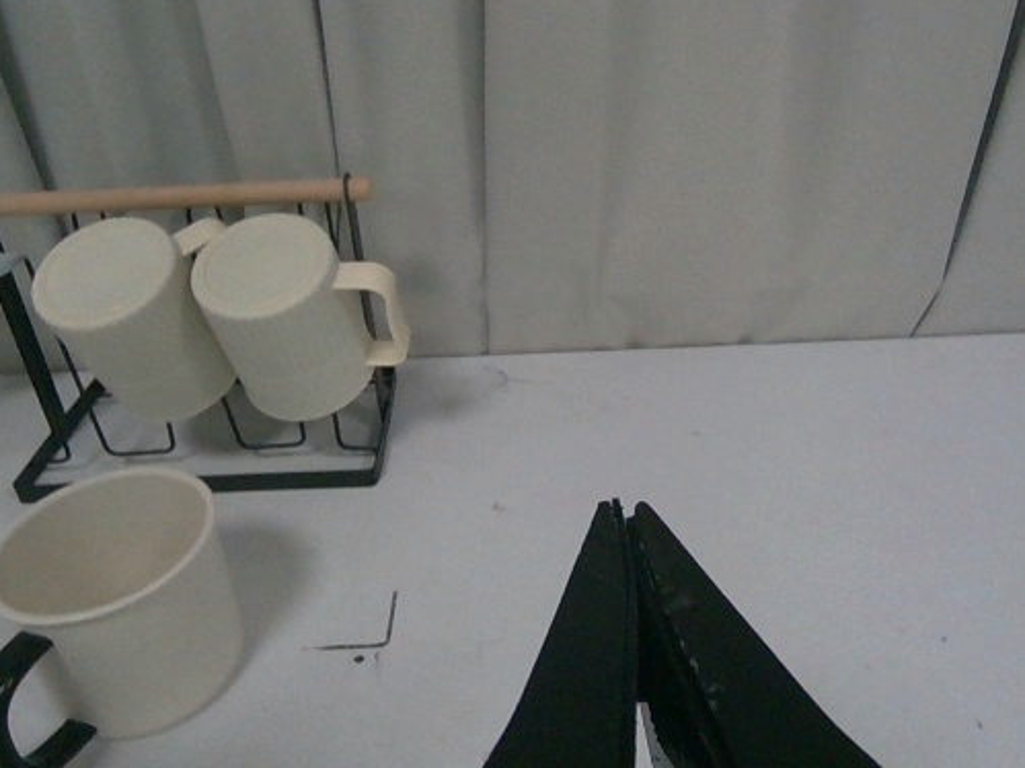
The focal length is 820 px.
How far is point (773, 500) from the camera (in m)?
0.492
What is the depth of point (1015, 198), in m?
0.564
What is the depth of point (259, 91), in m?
0.490
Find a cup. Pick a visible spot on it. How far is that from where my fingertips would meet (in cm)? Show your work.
Where the fingertips would meet: at (589, 518), depth ≈ 10.0 cm
Cup: at (109, 576), depth ≈ 39.7 cm
Forward = object depth − fingertip depth = 39.7 − 10.0 = 29.7 cm
Right of the fingertips ≈ -21.1 cm
Down from the fingertips ≈ 9.6 cm
Straight-line distance = √(forward² + right² + down²) = √(29.7² + (-21.1)² + 9.6²) = 37.7 cm
